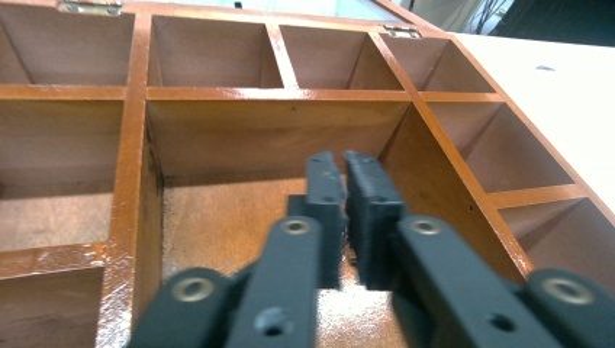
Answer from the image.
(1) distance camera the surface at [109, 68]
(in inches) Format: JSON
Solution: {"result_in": 6.6}
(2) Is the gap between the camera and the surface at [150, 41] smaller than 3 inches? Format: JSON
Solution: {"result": false}
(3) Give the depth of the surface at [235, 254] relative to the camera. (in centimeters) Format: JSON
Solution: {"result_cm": 13.9}
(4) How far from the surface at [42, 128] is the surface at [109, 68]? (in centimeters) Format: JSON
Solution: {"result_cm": 6.6}
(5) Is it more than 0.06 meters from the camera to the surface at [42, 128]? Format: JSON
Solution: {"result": true}
